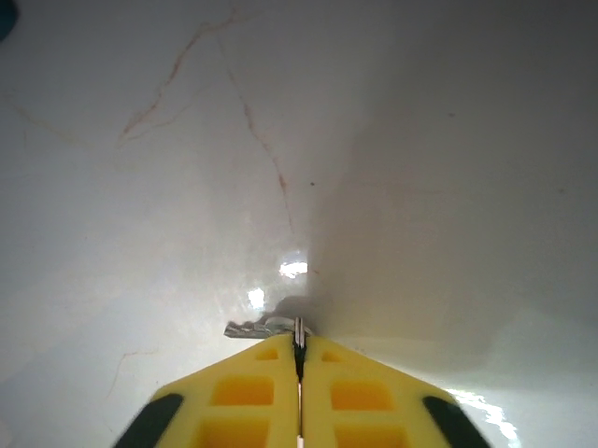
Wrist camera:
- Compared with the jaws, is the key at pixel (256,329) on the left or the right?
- left
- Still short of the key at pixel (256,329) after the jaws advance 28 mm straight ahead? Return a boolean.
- false
